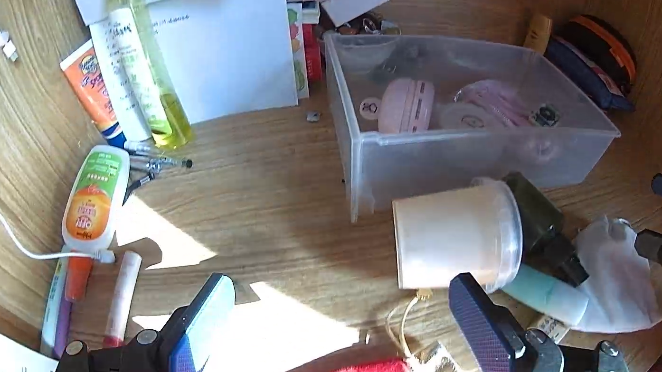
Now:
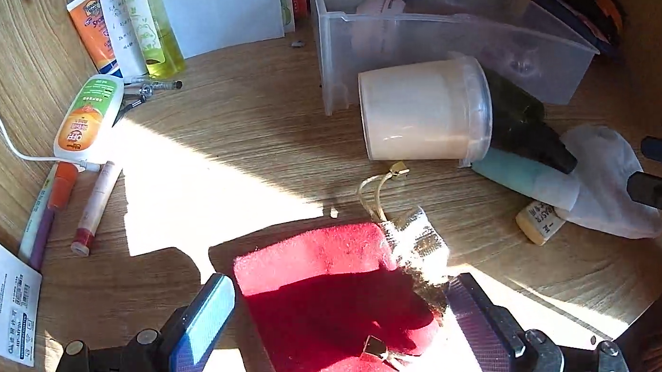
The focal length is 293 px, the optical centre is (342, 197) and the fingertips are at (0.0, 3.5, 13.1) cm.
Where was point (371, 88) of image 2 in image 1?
[406, 224]
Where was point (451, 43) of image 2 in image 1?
[480, 150]
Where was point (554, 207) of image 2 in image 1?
[563, 322]
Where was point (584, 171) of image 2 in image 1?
[594, 278]
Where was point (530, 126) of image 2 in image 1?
[551, 239]
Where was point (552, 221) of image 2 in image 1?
[558, 331]
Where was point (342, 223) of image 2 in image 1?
[372, 362]
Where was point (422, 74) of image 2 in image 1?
[455, 207]
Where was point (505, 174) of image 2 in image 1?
[524, 291]
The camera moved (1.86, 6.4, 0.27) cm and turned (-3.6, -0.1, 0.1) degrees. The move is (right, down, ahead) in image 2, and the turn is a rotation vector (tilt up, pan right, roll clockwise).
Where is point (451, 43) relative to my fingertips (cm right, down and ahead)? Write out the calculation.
In image 1: (480, 150)
Lens distortion: too large to triangulate
Depth ≈ 16.8 cm
Right of the camera ≈ 7.4 cm
Down from the camera ≈ -10.4 cm
Offset = (right, down, depth) - fingertips = (7.4, -10.4, 16.8) - (0.0, 3.5, 13.1) = (7.4, -13.9, 3.7) cm
Between the fingers? no
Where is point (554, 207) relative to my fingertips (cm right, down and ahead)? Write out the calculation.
In image 1: (563, 322)
Lens distortion: too large to triangulate
Depth ≈ 13.8 cm
Right of the camera ≈ 12.4 cm
Down from the camera ≈ 0.6 cm
Offset = (right, down, depth) - fingertips = (12.4, 0.6, 13.8) - (0.0, 3.5, 13.1) = (12.4, -2.9, 0.7) cm
Between the fingers? no
